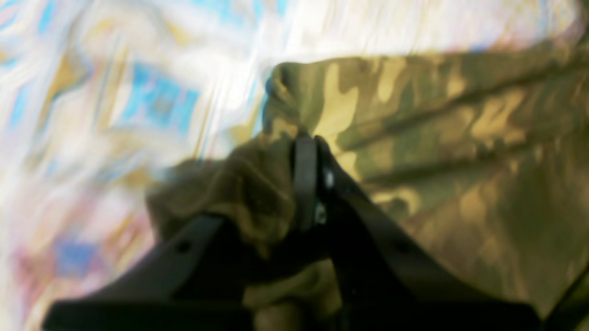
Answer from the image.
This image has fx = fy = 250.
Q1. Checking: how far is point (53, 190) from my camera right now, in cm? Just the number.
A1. 10.7

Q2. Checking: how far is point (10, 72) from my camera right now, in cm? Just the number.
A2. 10.1

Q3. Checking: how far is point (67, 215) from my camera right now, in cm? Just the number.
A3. 10.8

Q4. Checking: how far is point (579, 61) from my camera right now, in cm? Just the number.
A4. 16.5

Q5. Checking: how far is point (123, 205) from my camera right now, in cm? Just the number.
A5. 11.3

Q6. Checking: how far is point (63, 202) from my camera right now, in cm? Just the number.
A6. 10.8

